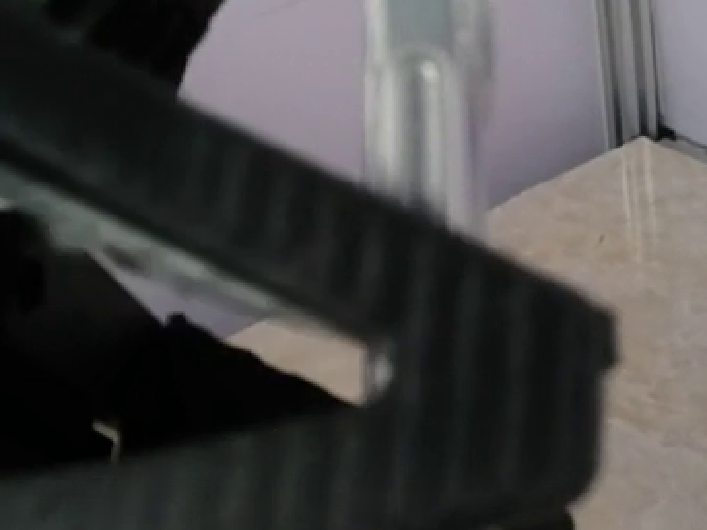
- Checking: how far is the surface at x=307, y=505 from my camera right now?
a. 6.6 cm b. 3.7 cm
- a
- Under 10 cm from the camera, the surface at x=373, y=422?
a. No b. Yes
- b
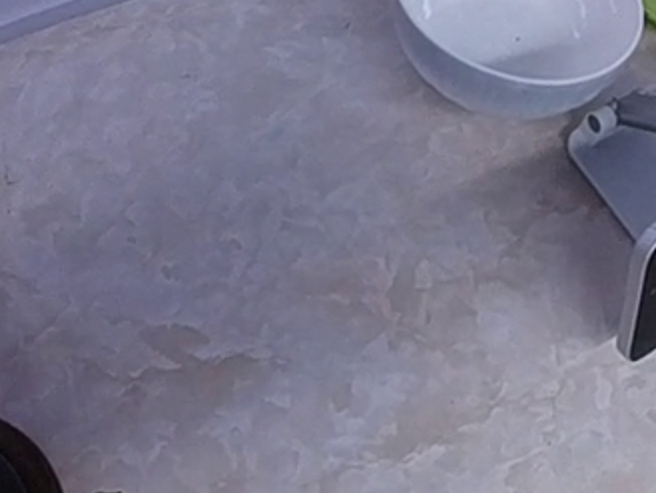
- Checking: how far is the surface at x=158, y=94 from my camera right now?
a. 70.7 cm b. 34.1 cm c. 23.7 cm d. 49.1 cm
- b
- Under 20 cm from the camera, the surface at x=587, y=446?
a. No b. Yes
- a
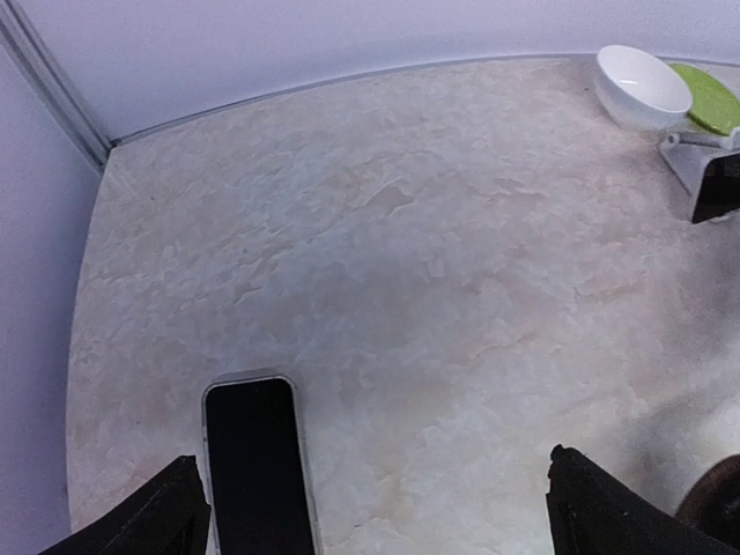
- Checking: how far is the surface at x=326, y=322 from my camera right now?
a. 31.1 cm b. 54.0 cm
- a
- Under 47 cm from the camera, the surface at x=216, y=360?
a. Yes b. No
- a
